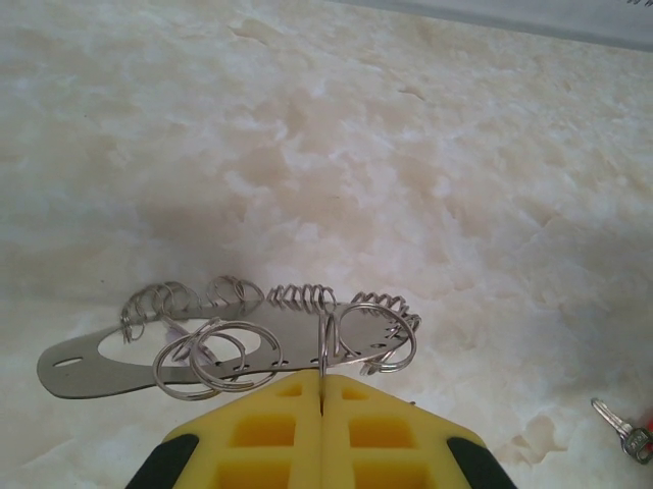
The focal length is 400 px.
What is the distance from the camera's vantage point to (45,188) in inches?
9.77

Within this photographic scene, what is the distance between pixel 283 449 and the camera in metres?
0.06

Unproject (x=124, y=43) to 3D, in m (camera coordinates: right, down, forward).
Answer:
(-0.152, -0.160, 0.309)

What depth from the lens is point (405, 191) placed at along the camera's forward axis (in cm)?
33.3

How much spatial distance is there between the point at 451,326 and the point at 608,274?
0.613 ft

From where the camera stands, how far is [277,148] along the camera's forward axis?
12.27 inches

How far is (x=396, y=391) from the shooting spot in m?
0.26

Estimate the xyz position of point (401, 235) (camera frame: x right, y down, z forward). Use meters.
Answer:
(0.064, -0.009, 0.314)

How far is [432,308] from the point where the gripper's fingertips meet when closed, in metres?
0.22

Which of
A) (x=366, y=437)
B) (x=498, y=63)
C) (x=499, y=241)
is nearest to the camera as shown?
(x=366, y=437)

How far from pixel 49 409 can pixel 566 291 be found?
0.38 metres

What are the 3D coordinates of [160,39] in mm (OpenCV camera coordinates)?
(-128, -169, 321)

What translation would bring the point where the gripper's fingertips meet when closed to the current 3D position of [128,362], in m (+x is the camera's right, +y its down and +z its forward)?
(-0.109, 0.030, 0.130)

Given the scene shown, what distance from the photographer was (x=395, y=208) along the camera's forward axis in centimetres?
32.2

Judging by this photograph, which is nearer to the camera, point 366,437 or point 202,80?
point 366,437

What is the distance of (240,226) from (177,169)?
2.38 inches

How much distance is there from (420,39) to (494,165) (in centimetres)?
16.1

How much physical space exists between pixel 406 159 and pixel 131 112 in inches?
8.68

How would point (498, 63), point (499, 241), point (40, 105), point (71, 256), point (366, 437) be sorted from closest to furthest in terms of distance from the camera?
point (366, 437)
point (71, 256)
point (40, 105)
point (499, 241)
point (498, 63)

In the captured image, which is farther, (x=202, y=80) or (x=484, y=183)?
(x=484, y=183)

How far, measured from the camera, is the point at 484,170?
0.37 metres

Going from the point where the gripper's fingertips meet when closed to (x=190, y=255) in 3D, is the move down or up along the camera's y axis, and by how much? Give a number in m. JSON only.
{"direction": "up", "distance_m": 0.030}

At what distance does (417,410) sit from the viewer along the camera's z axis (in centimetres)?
7.4

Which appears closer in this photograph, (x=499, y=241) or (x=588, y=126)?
(x=499, y=241)

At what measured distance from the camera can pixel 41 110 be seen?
267mm

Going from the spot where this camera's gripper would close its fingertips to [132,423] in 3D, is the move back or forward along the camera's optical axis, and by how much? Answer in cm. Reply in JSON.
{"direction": "forward", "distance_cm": 11.9}

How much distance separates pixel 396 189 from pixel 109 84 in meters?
0.23
